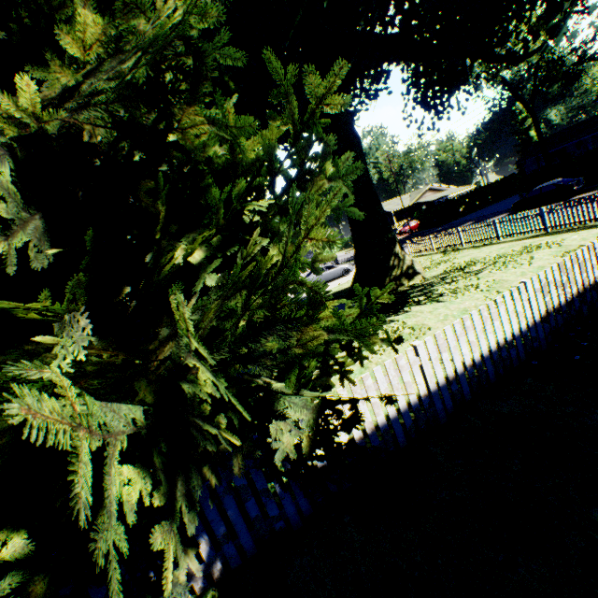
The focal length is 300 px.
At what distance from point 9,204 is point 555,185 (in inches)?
1279

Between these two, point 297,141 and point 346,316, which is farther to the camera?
point 297,141

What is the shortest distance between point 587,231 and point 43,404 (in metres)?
18.4

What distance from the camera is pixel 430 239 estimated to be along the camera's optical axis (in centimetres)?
2239

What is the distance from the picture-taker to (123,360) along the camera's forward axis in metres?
2.48

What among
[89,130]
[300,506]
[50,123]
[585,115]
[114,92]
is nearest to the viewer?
[114,92]

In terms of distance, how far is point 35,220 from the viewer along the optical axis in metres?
2.29

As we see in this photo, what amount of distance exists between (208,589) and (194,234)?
14.5ft

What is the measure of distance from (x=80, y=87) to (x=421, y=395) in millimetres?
5582

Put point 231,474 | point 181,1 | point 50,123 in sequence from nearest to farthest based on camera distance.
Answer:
point 50,123 < point 181,1 < point 231,474

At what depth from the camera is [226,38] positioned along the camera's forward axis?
2361 mm

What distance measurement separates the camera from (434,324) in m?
9.34

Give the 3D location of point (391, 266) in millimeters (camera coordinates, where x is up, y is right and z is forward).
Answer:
(1665, 4803, 15445)

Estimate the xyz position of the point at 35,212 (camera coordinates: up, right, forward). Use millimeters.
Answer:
(670, -2038, 2316)

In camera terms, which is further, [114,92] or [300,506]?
[300,506]

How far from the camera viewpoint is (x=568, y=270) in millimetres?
6324

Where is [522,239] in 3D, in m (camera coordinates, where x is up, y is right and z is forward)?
(3.17, 11.96, 15.98)

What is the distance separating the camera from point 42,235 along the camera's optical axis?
7.75 feet

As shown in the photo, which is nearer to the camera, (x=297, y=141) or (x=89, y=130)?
(x=297, y=141)

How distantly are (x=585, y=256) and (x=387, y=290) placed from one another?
6.14 m

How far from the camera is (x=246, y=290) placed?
2.23 meters

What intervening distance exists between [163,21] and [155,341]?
399cm

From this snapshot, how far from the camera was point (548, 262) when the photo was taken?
11.1 meters
